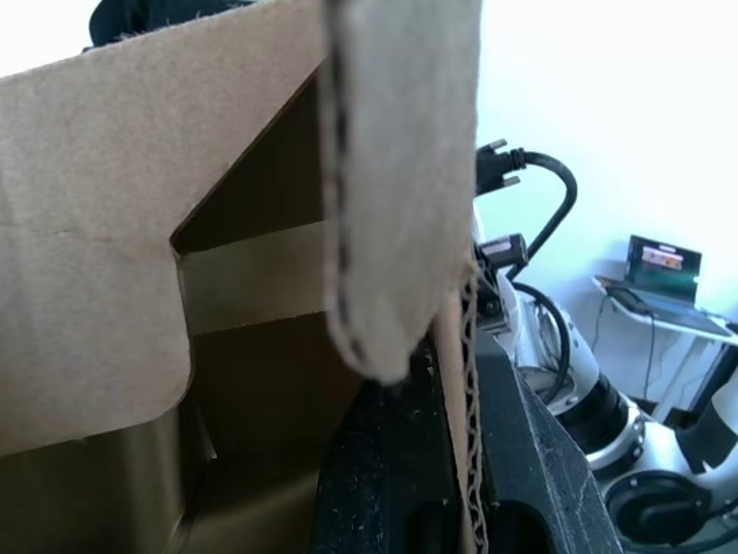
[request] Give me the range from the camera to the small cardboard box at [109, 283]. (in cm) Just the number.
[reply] 6.2
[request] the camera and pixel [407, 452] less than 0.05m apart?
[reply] no
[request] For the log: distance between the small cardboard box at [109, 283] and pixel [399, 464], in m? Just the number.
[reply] 0.040
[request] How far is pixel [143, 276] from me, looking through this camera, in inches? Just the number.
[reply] 2.4
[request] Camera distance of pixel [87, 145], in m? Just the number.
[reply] 0.063
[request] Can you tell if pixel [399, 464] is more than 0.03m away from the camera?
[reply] yes
